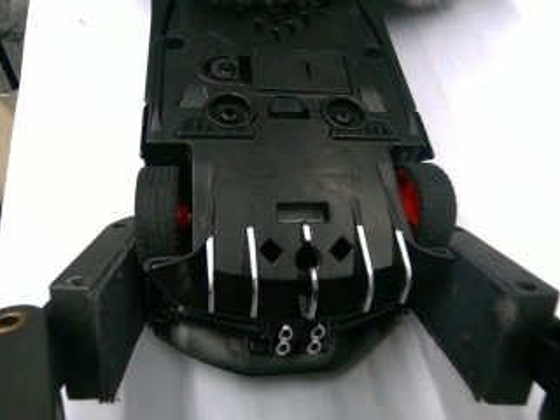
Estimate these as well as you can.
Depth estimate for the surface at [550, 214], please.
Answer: Close to 12.5 centimeters.
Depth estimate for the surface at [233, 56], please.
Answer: Close to 9.2 centimeters.
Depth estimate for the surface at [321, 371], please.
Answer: Close to 8.2 centimeters.
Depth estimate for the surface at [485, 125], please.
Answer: Close to 13.9 centimeters.
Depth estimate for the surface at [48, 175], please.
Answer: Close to 11.4 centimeters.
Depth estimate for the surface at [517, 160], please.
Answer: Close to 13.3 centimeters.
